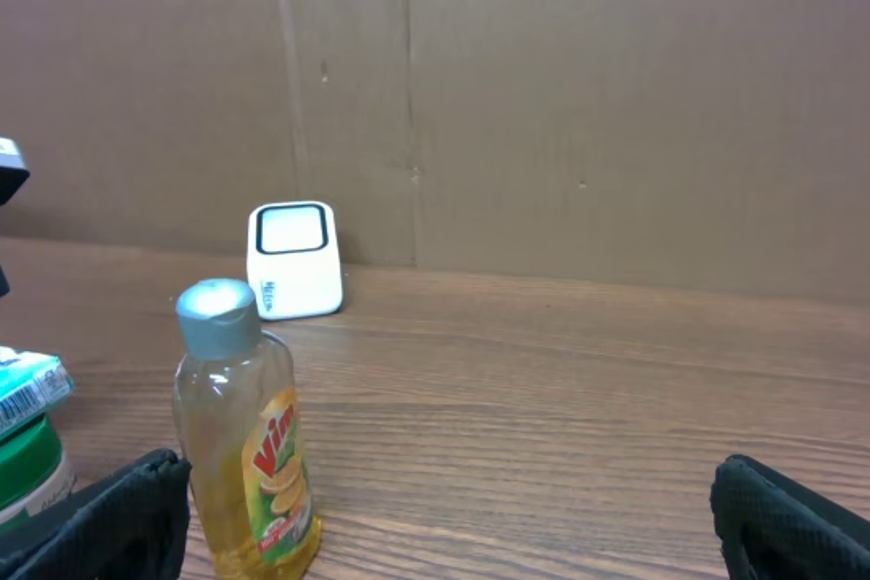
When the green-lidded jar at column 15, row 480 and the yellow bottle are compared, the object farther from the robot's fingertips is the green-lidded jar.
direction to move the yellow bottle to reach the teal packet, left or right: left
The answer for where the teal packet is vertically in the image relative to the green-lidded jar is up.
